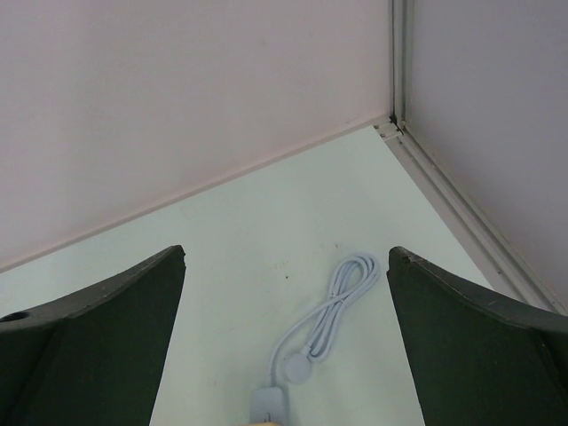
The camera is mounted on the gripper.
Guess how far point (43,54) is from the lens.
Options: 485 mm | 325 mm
485 mm
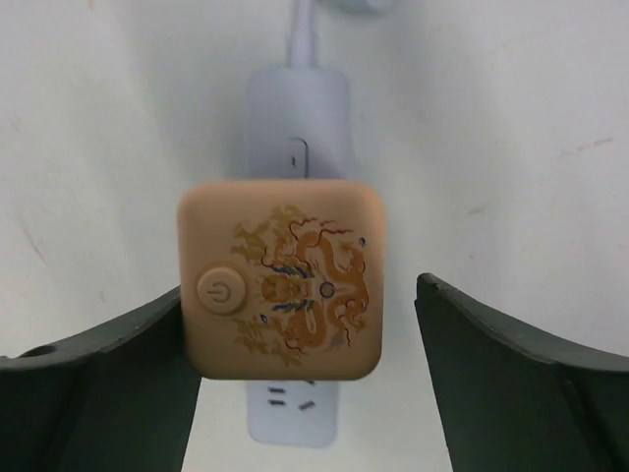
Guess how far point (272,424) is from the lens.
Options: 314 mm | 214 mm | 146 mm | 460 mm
214 mm
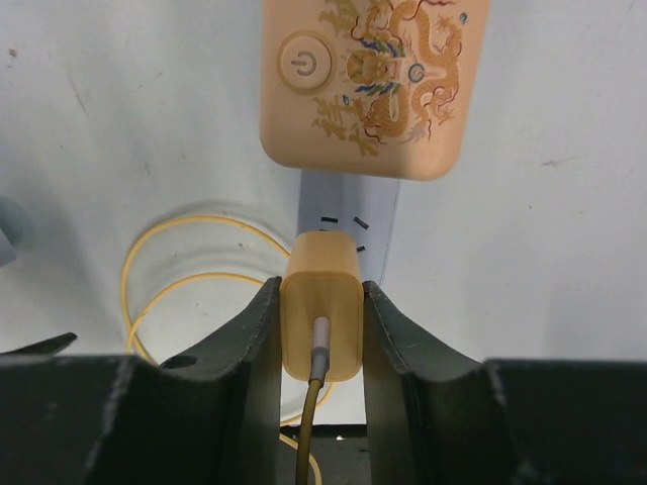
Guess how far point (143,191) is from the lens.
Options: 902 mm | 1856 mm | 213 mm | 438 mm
213 mm
